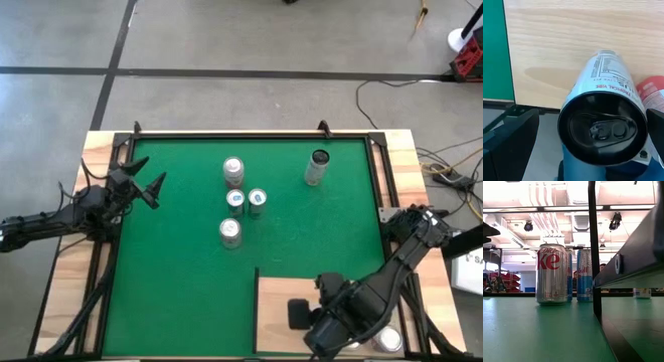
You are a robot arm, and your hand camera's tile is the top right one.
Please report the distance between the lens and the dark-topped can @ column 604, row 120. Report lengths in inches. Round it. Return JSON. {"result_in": 4}
